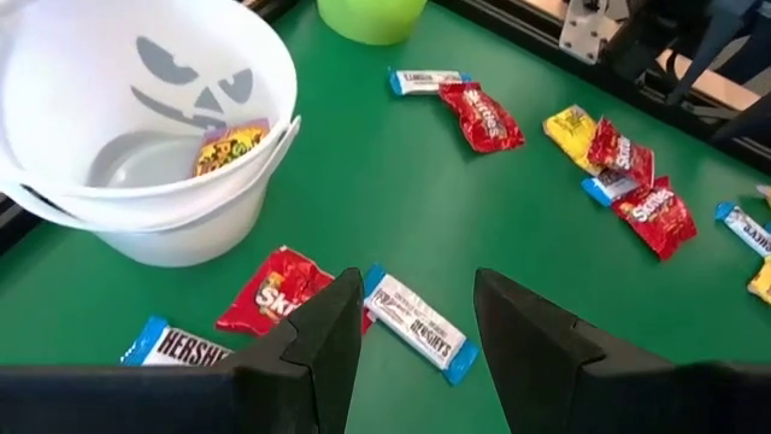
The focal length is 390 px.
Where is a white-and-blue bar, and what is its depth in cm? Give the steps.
Pixel: (416, 322)
Edges: (367, 278), (468, 369)
Span in pixels = √((468 - 367)² + (369 - 278)²) = 136 px
True span ≈ 9.3 cm
Distance = focal length · true span / span in pixels = 390 · 9.3 / 136 = 26.7 cm
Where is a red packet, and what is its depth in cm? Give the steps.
Pixel: (280, 293)
Edges: (222, 330), (310, 260)
Span in pixels = √((310 - 222)² + (330 - 260)²) = 112 px
True span ≈ 7.1 cm
Distance = focal length · true span / span in pixels = 390 · 7.1 / 112 = 24.7 cm
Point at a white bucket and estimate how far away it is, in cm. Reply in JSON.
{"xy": [146, 145], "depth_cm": 28.7}
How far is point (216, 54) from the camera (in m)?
0.248
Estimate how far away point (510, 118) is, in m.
0.405
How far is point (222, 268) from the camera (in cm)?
26.5
